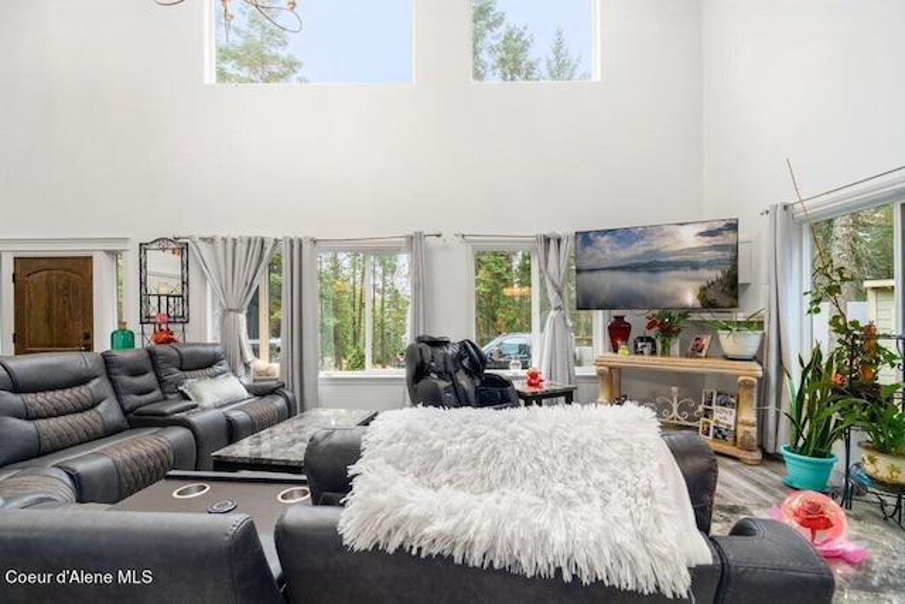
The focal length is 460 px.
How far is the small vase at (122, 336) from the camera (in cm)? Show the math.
Edges: (122, 322), (122, 350)
Physical span ~ 27.0 cm
Span in the image = 350 - 322 = 28 px
Depth = focal length * physical span / span in the image = 460 * 27.0 / 28 = 443.6 cm
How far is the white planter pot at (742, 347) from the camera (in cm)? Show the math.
Edges: (716, 333), (763, 333)
Physical span ~ 39.9 cm
Span in the image = 763 - 716 = 47 px
Depth = focal length * physical span / span in the image = 460 * 39.9 / 47 = 390.5 cm
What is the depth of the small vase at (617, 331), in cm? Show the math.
Edges: (612, 317), (619, 350)
Physical span ~ 35.6 cm
Span in the image = sqrt((619 - 612)**2 + (350 - 317)**2) = 34 px
Depth = focal length * physical span / span in the image = 460 * 35.6 / 34 = 481.6 cm
